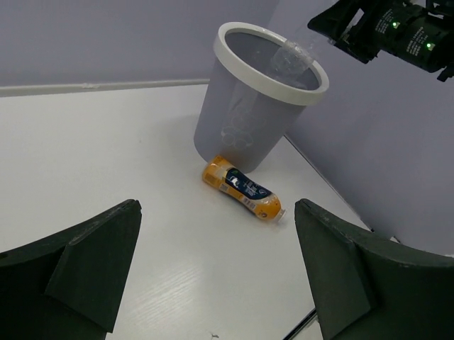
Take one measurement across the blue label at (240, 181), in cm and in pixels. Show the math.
Physical span ≈ 9.5 cm
Edges: (227, 173), (264, 197)
Apparent span = √((264 − 227)² + (197 − 173)²) = 44 px
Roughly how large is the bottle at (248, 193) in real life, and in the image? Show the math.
Physical span ≈ 19.9 cm
Edges: (207, 165), (282, 216)
Apparent span = √((282 − 207)² + (216 − 165)²) = 91 px
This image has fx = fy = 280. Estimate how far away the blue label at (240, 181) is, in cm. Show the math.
Depth = focal length × physical span / apparent span = 280 × 9.5 / 44 = 60.5 cm
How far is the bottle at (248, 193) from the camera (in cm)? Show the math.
Depth = focal length × physical span / apparent span = 280 × 19.9 / 91 = 61.2 cm
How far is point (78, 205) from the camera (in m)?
0.50
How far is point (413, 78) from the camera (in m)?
0.64
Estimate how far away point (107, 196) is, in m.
0.53
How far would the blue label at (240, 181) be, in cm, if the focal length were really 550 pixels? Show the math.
Depth = focal length × physical span / apparent span = 550 × 9.5 / 44 = 118.8 cm
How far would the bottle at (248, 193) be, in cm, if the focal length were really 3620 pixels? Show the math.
Depth = focal length × physical span / apparent span = 3620 × 19.9 / 91 = 791.6 cm
